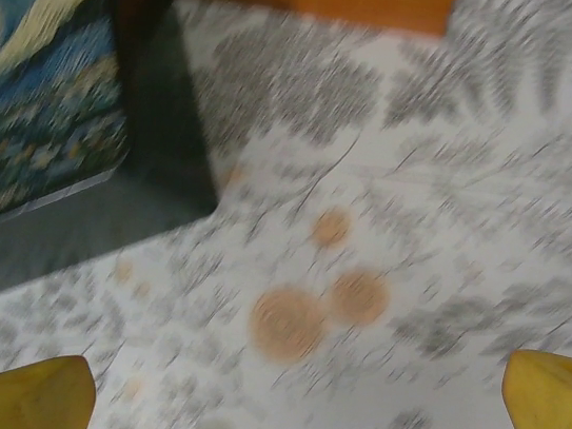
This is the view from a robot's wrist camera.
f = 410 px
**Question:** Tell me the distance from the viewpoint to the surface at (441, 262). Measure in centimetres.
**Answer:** ~20.0 centimetres

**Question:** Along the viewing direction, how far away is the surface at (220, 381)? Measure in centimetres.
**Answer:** ~21.7 centimetres

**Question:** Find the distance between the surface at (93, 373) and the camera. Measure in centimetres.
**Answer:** ~23.9 centimetres

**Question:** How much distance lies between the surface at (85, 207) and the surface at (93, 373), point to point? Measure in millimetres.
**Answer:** ~114 millimetres

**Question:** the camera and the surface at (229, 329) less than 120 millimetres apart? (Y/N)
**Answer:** N

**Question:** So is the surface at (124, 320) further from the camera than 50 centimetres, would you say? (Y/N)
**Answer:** N

